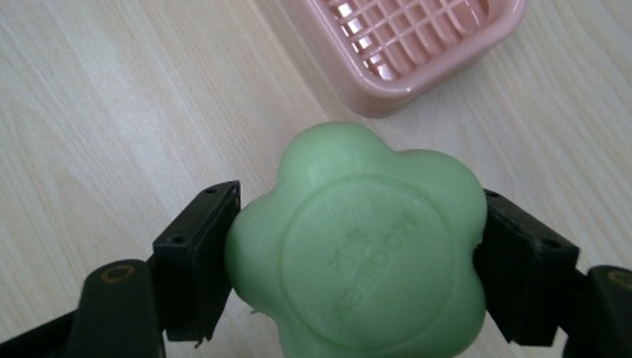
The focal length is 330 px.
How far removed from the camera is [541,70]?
0.562ft

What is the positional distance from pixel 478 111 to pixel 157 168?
167 mm

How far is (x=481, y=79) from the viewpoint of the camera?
0.170 metres

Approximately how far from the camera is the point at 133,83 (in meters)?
0.166

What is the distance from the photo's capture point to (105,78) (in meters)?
0.166

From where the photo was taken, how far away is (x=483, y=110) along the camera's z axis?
6.72 inches

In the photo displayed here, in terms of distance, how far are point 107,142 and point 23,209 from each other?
0.177 ft

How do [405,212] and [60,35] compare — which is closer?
[405,212]

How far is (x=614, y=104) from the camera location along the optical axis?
172 millimetres

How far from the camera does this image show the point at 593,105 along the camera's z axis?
0.563 feet

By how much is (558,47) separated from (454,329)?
0.559 feet

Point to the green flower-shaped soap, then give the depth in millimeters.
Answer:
[357, 253], 69 millimeters

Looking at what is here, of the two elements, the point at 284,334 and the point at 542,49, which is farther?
the point at 542,49

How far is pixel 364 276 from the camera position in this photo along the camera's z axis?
0.069 meters

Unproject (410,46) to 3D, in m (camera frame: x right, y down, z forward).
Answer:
(0.044, -0.061, 0.153)

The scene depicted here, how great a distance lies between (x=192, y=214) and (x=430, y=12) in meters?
0.142

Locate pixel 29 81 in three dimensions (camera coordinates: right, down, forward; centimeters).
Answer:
(-14.5, -4.9, 16.4)
